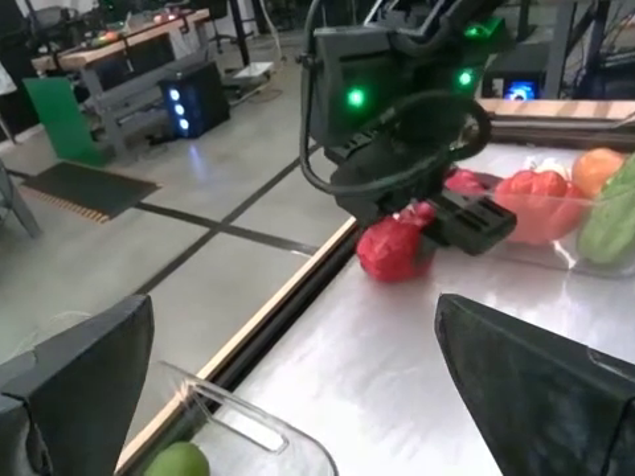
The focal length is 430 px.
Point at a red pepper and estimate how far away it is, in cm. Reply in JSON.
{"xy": [535, 193], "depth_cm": 42.2}
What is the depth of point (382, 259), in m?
0.439
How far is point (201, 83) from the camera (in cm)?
350.1
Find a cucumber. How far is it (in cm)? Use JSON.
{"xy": [629, 202], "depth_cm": 38.1}
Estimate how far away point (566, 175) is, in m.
0.556
